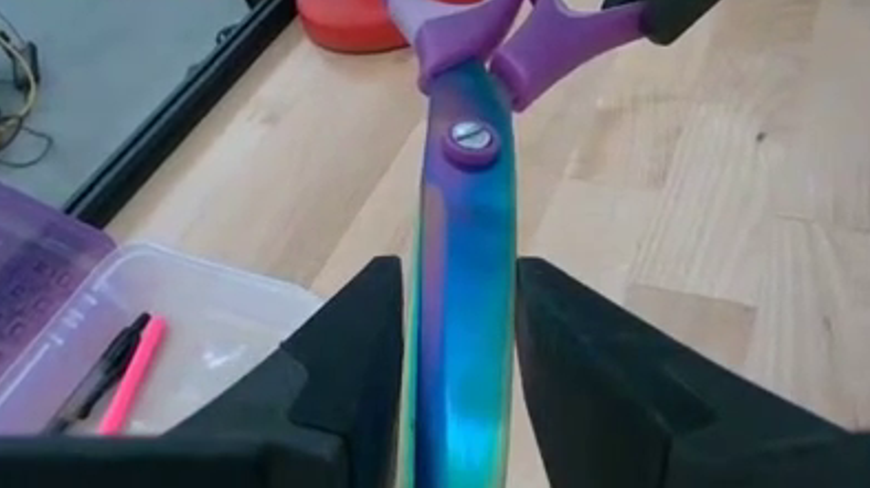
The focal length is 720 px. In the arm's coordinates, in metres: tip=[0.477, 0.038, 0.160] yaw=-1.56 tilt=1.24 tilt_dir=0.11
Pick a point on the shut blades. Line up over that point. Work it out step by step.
Shut blades: pixel (460, 358)
Spot straight below the gripper: (462, 291)
Gap right in the picture ≈ 0.000 m
Gap up in the picture ≈ -0.018 m
Picture right, in the arm's axes = (cos(yaw), sin(yaw)) = (cos(-1.56), sin(-1.56)) = (0.011, -1.000)
Picture up, in the arm's axes = (-sin(yaw), cos(yaw)) = (1.000, 0.011)
Move = gap right × picture right + gap up × picture up = 0.000 × (0.011, -1.000) + (-0.018) × (1.000, 0.011) = (-0.018, 0.000) m
Goal = tip + move = (0.477, 0.038) + (-0.018, 0.000) = (0.459, 0.038) m
Distance to move = √((-0.018)² + 0.000²) = 0.018 m
Lined up before the move (within 0.02 m)? 0.018 < 0.02, so yes
